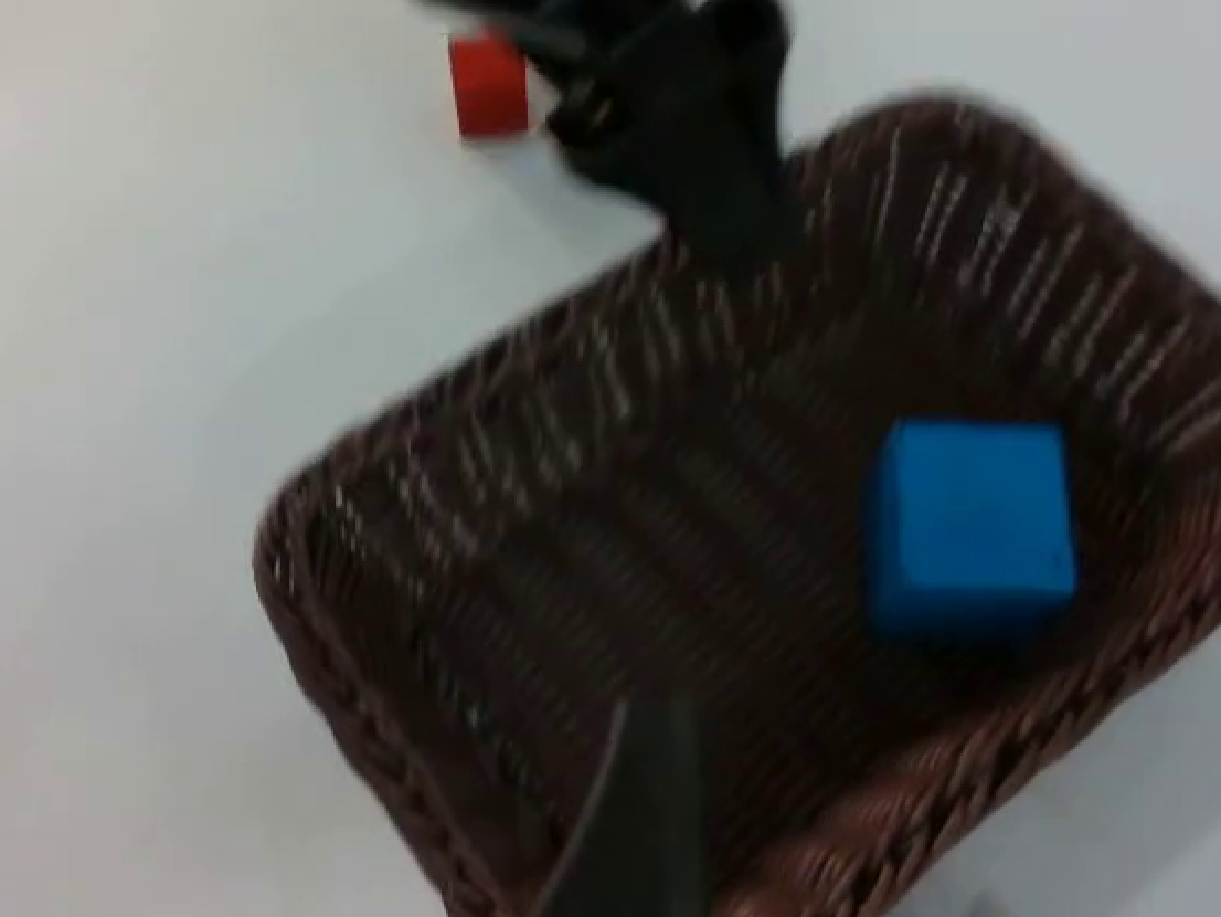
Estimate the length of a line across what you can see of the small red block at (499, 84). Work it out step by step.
Physical span ≈ 2.8 cm
Edges: (453, 90), (526, 82)
Span in the image = √((526 - 453)² + (90 - 82)²) = 73 px
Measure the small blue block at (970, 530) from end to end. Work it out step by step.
Physical span ≈ 6.6 cm
Edges: (970, 423), (970, 635)
Span in the image = 635 - 423 = 212 px
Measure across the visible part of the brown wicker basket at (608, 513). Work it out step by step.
Physical span ≈ 29.7 cm
Edges: (391, 815), (1210, 296)
Span in the image = √((1210 - 391)² + (815 - 296)²) = 970 px
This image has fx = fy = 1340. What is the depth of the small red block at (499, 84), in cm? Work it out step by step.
Distance = focal length · physical span / span in the image = 1340 · 2.8 / 73 = 51.4 cm
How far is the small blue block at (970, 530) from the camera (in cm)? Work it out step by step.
Distance = focal length · physical span / span in the image = 1340 · 6.6 / 212 = 41.7 cm
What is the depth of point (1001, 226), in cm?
46.8
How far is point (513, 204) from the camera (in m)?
0.534
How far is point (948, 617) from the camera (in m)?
0.410
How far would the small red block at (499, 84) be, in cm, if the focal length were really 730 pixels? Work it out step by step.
Distance = focal length · physical span / span in the image = 730 · 2.8 / 73 = 28.0 cm
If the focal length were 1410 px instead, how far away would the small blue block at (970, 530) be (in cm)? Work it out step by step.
Distance = focal length · physical span / span in the image = 1410 · 6.6 / 212 = 43.9 cm
